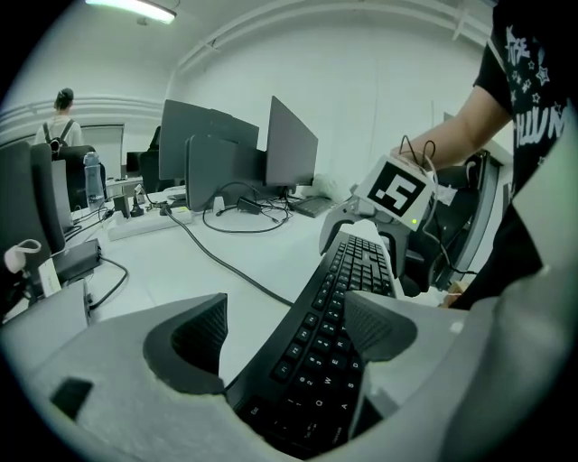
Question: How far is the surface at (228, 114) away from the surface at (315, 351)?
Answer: about 87.8 cm

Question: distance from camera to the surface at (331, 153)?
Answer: about 110.9 cm

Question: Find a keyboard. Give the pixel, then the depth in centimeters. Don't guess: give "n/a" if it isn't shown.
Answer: (339, 326), 12.5 cm

